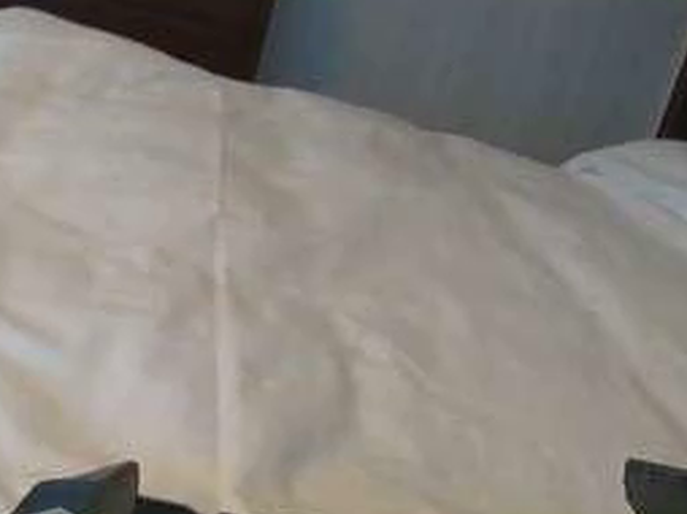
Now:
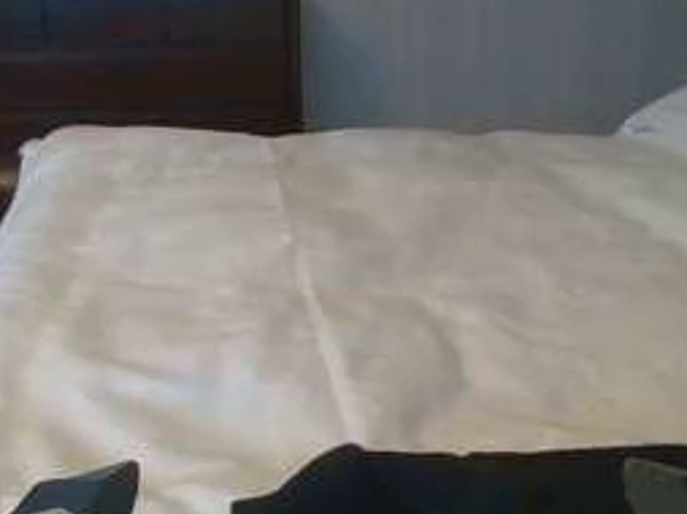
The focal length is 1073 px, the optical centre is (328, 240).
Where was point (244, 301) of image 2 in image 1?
[152, 271]
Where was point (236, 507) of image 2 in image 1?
out of view
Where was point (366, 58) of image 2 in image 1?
[340, 10]
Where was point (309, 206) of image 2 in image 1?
[244, 174]
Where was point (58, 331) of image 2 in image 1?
out of view
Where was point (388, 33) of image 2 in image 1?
out of view
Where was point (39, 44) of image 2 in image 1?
out of view
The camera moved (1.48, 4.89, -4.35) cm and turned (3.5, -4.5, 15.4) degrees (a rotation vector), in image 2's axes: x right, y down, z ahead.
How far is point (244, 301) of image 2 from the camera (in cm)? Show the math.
In image 1: (152, 271)
Lens distortion: small
Corrected for the turn = (152, 271) rotated by (-3.5, 4.5, -15.4) degrees = (259, 370)
Parallax in y = 370 - 301 = 69 px
Pixels from centre = 370 - 240 = 130 px
Depth = (focal length * move down - pixels from centre * move ahead) / parallax = (1073 * 4.89 - 130 * (-4.35)) / 69 = (5246.97 - (-565.5)) / 69 = 5812.47 / 69 = 84.2 cm
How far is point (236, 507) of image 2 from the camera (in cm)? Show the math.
In image 1: out of view, so can't triangulate
Estimated depth ≈ 51.7 cm
